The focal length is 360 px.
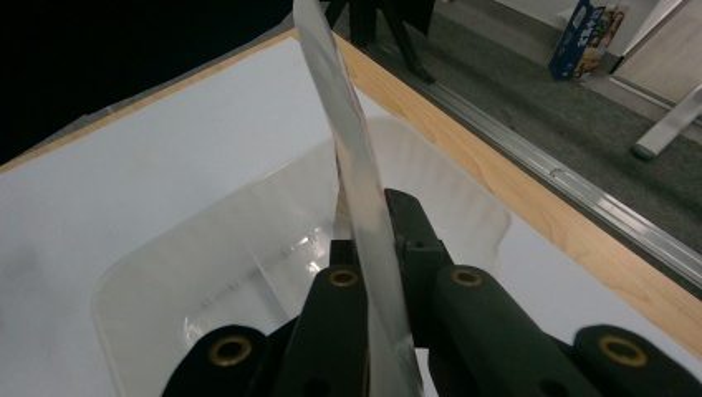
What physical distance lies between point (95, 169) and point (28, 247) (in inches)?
3.63

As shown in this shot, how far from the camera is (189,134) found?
1.298 feet

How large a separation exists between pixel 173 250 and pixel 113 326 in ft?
0.18

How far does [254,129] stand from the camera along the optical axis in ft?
1.31

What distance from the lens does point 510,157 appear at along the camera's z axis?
1.19 meters

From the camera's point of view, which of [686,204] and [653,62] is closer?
[686,204]

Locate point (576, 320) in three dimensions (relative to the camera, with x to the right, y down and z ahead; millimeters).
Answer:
(177, 95, 279)

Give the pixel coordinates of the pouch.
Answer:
(356,191)

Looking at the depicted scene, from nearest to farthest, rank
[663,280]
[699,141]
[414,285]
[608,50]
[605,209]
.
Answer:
[414,285]
[663,280]
[605,209]
[699,141]
[608,50]

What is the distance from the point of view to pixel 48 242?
328 millimetres

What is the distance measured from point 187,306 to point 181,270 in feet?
0.14

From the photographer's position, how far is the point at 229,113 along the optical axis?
41.2 centimetres

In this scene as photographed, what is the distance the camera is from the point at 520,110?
1.29 meters

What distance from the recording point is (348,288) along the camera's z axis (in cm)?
6.9

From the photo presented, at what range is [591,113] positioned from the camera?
1.27 m

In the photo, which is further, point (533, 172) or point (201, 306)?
point (533, 172)

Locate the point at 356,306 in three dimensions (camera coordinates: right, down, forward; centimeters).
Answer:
(0.1, 1.9, 6.3)

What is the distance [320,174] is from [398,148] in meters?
0.07
